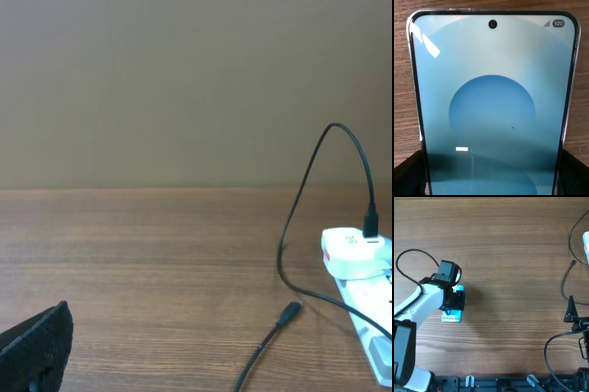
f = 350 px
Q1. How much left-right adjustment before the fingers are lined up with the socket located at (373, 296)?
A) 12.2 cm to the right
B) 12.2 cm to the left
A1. A)

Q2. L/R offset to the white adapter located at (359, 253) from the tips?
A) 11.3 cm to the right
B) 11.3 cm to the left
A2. A)

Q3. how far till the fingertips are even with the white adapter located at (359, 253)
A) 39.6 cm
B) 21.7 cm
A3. B)

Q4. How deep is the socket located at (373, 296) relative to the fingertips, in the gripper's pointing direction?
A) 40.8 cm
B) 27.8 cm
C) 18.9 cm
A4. C)

